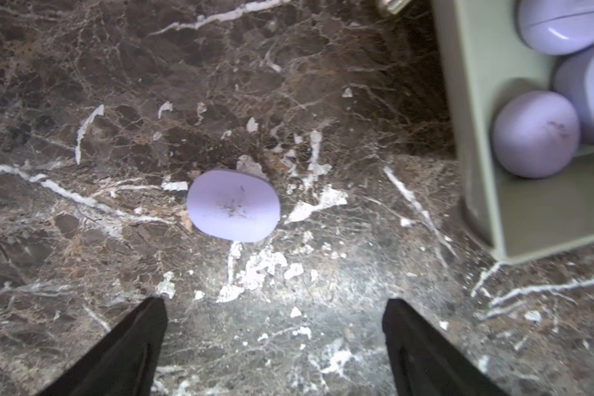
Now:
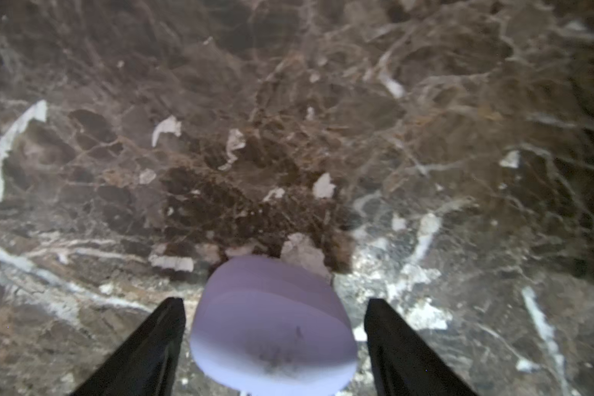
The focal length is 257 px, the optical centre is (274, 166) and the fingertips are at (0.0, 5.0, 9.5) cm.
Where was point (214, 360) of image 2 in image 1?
[201, 214]
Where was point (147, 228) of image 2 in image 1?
[159, 166]
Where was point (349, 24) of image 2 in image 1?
[246, 42]
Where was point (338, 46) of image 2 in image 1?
[244, 53]
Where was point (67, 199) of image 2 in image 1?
[114, 156]
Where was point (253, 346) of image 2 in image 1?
[220, 201]
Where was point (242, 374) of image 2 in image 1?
[217, 219]
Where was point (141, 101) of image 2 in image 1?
[151, 96]
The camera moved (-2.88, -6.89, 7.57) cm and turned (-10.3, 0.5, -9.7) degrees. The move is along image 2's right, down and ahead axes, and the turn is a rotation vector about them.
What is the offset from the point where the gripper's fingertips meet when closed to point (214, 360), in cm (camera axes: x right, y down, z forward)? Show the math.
Match in image 1: (201, 214)
Lens distortion: small
With the camera's turn undone = (201, 214) rotated by (10.3, -0.5, 9.7) degrees = (196, 155)
Shift in y = 155 - 360 = -205 px
Pixels from centre = 155 - 166 = -11 px
Depth = (focal length × move down - pixels from centre × move ahead) / shift = (257 × (-6.89) - (-11) × 7.57) / (-205) = (-1770.73 - (-83.27)) / (-205) = -1687.46 / (-205) = 8.2 cm
Right of the camera ≈ -1.9 cm
Down from the camera ≈ 5.8 cm
Offset = (right, down, depth) - fingertips = (-1.9, 5.8, 8.2) - (0.0, 5.0, 9.5) = (-1.9, 0.8, -1.3) cm
Would the fingertips close on that exact spot? yes
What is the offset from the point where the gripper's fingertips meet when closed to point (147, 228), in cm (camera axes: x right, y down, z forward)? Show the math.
Match in image 1: (159, 166)
Lens distortion: small
With the camera's turn undone = (159, 166) rotated by (10.3, -0.5, 9.7) degrees = (159, 99)
Shift in y = 99 - 228 = -129 px
Pixels from centre = 99 - 166 = -67 px
Depth = (focal length × move down - pixels from centre × move ahead) / shift = (257 × (-6.89) - (-67) × 7.57) / (-129) = (-1770.73 - (-507.19)) / (-129) = -1263.54 / (-129) = 9.8 cm
Right of the camera ≈ -4.8 cm
Down from the camera ≈ 2.2 cm
Offset = (right, down, depth) - fingertips = (-4.8, 2.2, 9.8) - (0.0, 5.0, 9.5) = (-4.8, -2.8, 0.3) cm
Would the fingertips close on that exact spot? no
